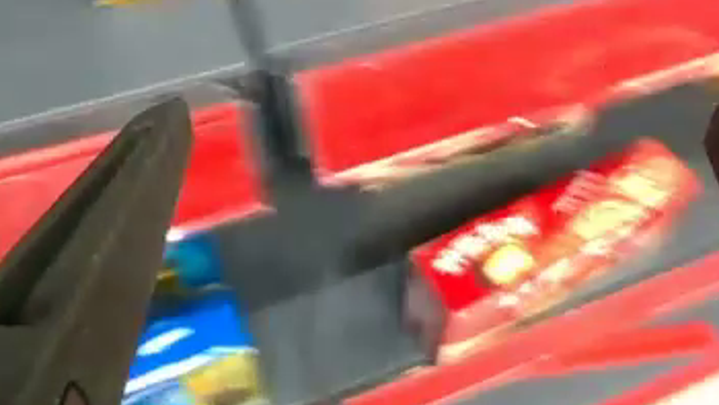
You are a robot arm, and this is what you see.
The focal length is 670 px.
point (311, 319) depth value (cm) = 58
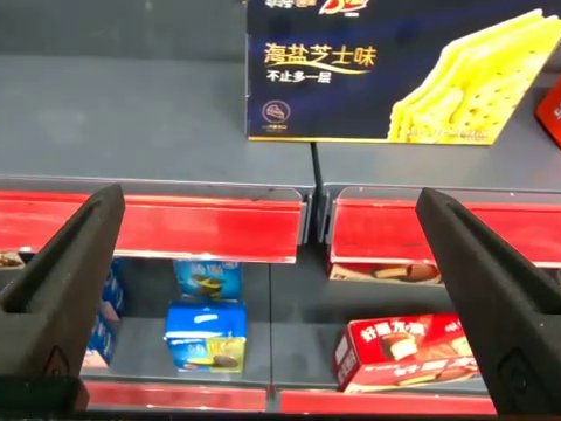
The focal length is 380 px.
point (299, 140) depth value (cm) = 25
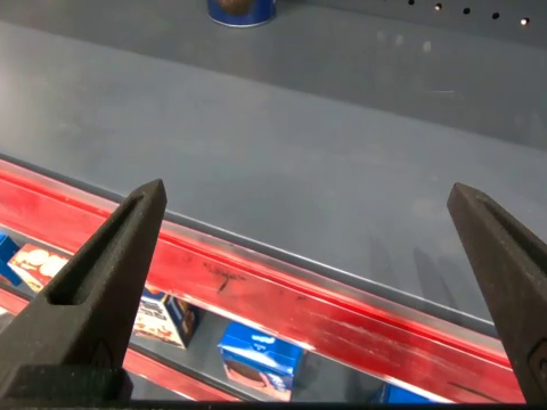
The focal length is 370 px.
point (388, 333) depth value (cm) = 17
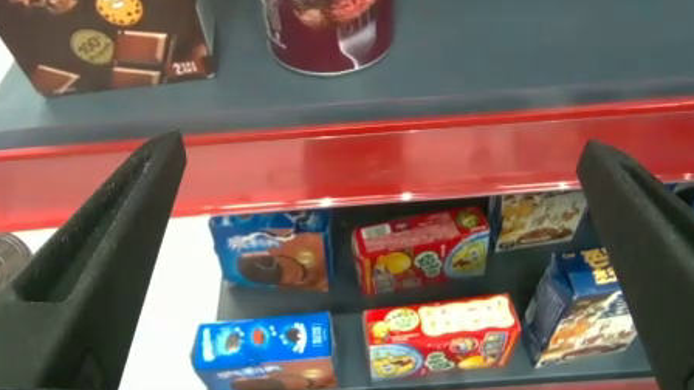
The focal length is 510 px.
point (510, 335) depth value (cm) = 52
